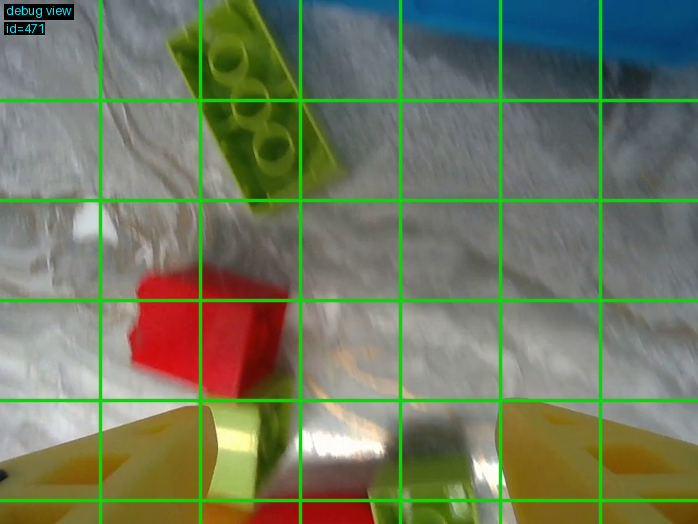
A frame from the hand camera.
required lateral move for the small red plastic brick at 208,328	Left
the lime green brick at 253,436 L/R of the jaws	Left
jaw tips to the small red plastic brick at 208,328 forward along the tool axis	39 mm
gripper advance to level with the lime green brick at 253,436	25 mm
